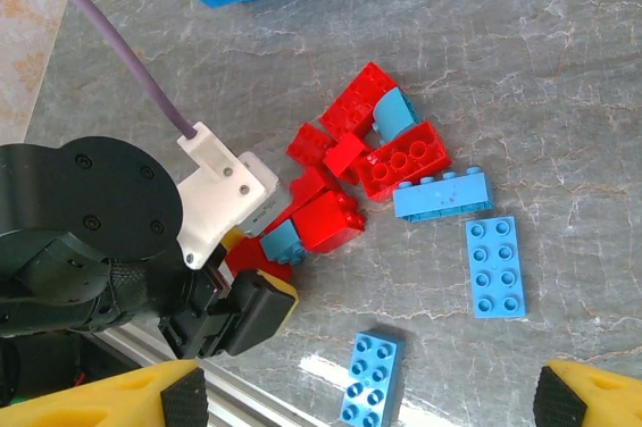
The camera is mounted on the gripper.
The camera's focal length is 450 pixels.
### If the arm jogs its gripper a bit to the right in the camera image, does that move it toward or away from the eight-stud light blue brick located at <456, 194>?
Toward.

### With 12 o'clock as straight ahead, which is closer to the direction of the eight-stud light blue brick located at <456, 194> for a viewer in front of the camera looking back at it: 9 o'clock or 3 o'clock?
9 o'clock.

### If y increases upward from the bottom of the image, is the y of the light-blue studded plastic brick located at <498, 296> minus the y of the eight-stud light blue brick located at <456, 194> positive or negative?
Negative.

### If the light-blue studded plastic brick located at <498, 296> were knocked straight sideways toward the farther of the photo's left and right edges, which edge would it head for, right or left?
Left.

